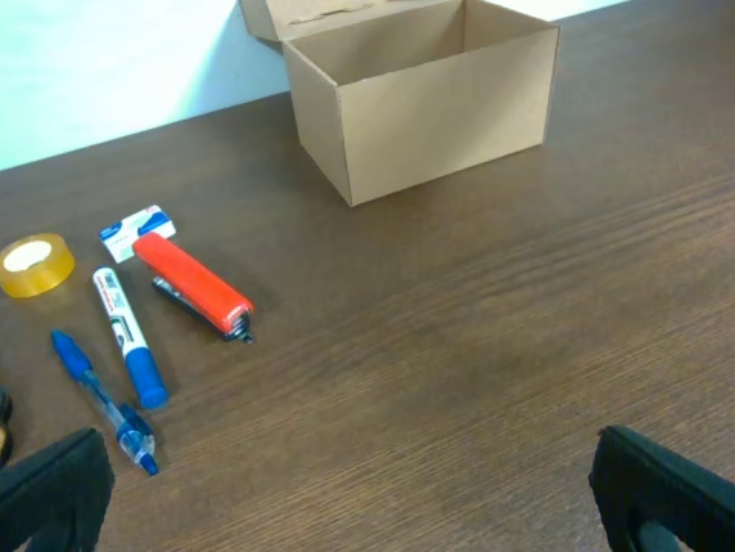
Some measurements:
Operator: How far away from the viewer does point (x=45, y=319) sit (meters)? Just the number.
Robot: 0.346
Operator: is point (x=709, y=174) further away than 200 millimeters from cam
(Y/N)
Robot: Y
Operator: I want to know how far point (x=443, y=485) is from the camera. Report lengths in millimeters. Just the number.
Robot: 235
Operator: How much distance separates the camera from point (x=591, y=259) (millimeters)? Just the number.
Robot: 340
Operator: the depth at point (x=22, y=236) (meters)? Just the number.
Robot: 0.428
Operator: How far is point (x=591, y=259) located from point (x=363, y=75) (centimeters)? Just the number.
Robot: 28.1
